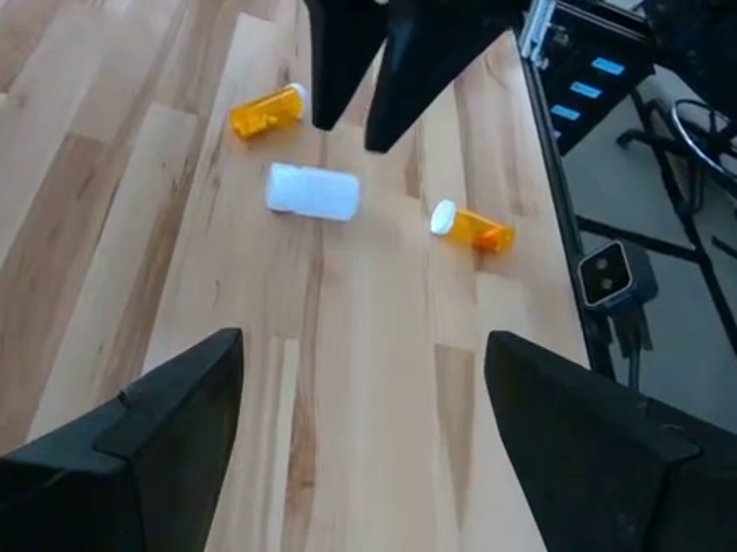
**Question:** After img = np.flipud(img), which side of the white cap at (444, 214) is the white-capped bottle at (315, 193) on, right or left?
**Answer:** left

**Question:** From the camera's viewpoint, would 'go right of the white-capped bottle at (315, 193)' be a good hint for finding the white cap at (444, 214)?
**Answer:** yes

